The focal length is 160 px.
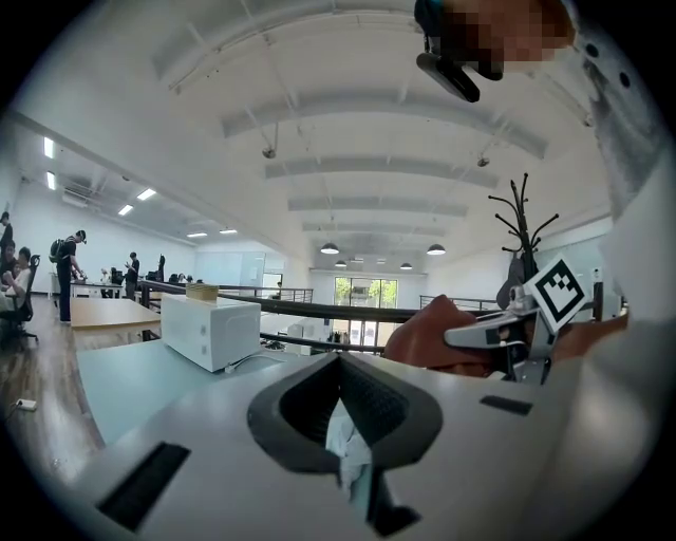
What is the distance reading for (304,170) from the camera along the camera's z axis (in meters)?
3.126

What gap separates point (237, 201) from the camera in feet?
8.717

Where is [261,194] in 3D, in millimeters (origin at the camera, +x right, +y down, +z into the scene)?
(-1785, -1813, 3322)

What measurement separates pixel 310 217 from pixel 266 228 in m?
1.737

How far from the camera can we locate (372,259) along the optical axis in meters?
6.485

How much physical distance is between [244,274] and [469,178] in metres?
7.005

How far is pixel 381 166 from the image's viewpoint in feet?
9.713

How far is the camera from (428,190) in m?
3.517

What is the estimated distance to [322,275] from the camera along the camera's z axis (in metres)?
6.713

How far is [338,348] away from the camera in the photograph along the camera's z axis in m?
0.853

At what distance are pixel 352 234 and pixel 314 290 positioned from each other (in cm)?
278.4

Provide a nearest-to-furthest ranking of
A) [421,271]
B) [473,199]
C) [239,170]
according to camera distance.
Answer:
1. [239,170]
2. [473,199]
3. [421,271]

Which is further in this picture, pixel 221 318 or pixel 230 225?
pixel 230 225

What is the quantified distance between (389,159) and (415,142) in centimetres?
63.1

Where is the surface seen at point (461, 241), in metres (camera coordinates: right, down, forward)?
(4.353, -1.092, 4.784)

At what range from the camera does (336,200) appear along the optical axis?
14.289 ft

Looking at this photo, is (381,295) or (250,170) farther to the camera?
(381,295)
